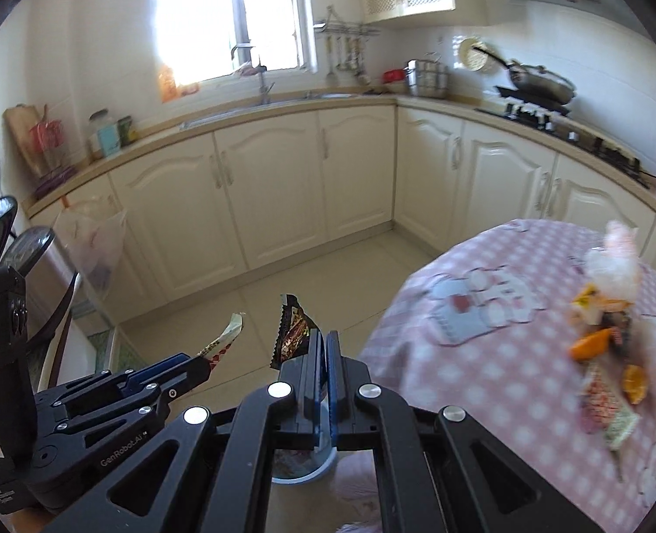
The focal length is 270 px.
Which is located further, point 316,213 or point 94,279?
point 316,213

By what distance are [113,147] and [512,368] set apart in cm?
150.5

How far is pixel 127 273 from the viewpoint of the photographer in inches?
36.71

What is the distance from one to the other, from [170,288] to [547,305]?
129.3cm

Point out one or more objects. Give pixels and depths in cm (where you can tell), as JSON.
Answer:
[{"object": "plastic bag", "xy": [615, 265]}, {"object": "dark snack wrapper", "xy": [292, 335], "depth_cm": 16.1}, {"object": "small wrapper", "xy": [608, 412]}, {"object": "pink checked tablecloth", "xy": [496, 348], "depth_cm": 16.6}]

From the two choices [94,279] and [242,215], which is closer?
[94,279]

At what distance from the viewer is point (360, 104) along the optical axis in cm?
104.4

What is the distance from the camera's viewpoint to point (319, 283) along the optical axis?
1.28 m

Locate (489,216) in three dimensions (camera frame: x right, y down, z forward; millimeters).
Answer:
(648, -202, 932)

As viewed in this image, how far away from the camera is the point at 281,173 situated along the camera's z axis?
3.485 ft

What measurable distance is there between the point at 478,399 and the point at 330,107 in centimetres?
113.9

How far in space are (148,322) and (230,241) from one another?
603 mm

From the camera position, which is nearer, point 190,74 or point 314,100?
point 314,100

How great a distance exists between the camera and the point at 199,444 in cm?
5.3

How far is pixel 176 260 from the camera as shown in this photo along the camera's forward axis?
1033 mm

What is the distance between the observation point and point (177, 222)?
948 millimetres

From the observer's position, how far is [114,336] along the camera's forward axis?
629 mm

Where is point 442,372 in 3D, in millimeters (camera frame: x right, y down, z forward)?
(77, 70, 159)
